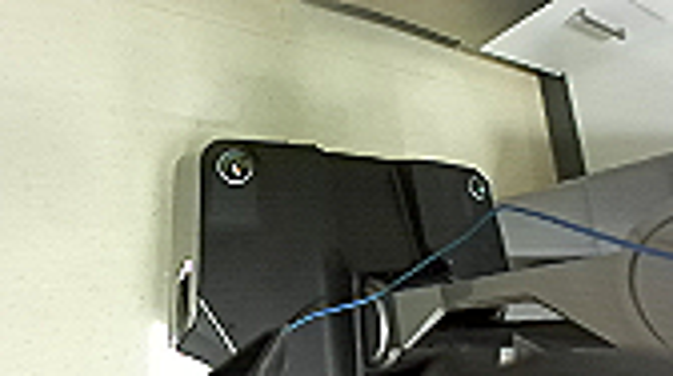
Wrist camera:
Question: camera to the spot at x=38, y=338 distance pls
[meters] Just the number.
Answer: 0.645

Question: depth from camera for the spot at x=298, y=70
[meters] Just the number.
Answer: 1.009

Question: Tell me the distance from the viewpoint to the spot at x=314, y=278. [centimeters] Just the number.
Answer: 56.2

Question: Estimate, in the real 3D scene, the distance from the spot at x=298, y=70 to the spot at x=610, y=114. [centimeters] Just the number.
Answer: 116.7

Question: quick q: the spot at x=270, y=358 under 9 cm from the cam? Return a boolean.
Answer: False

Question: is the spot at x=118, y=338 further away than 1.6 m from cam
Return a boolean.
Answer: False

